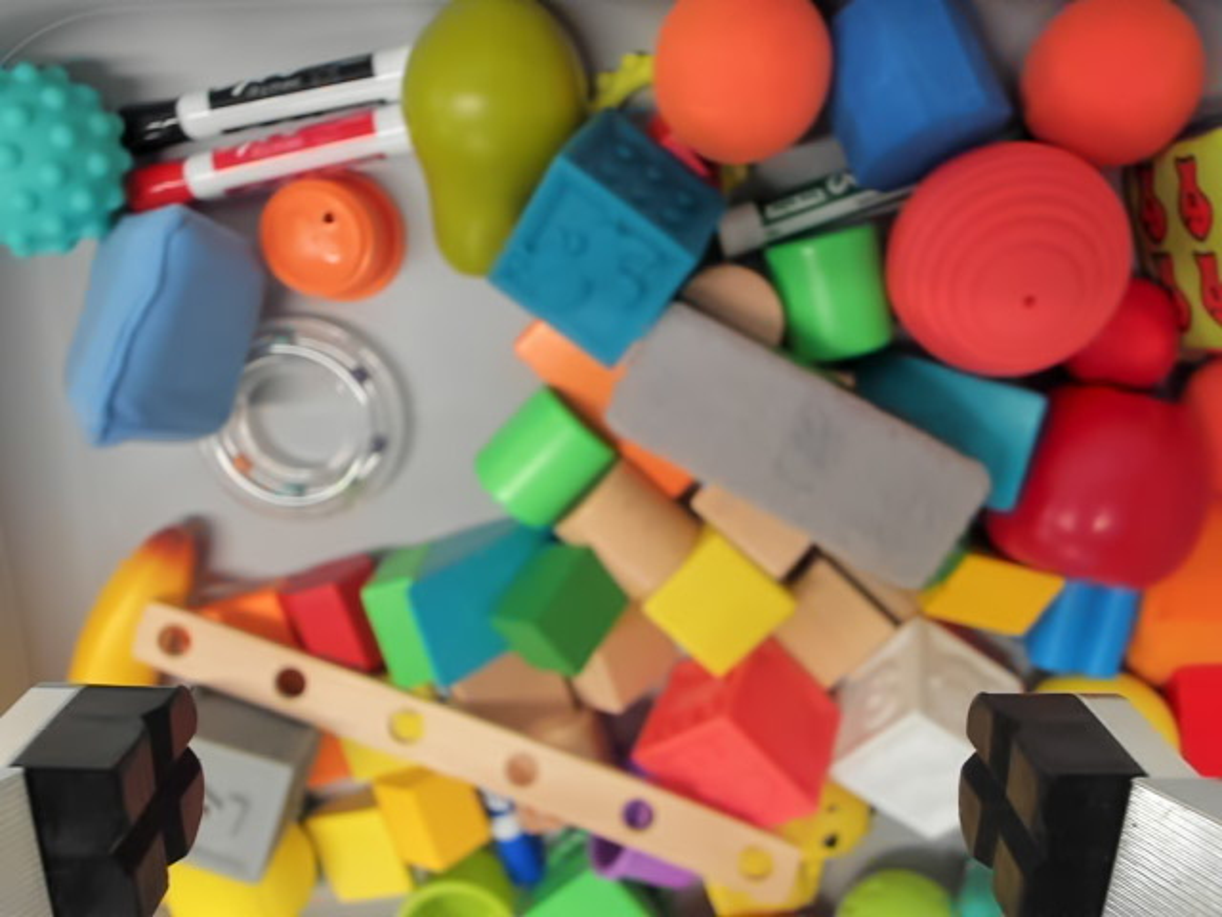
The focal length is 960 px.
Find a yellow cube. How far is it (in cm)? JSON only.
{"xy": [718, 606], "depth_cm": 38.4}
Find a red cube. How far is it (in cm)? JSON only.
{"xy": [739, 740], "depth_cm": 37.2}
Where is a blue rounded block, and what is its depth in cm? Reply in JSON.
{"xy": [919, 96], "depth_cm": 31.5}
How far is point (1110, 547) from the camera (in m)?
0.347
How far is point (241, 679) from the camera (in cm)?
39.2
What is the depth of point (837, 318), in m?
0.357
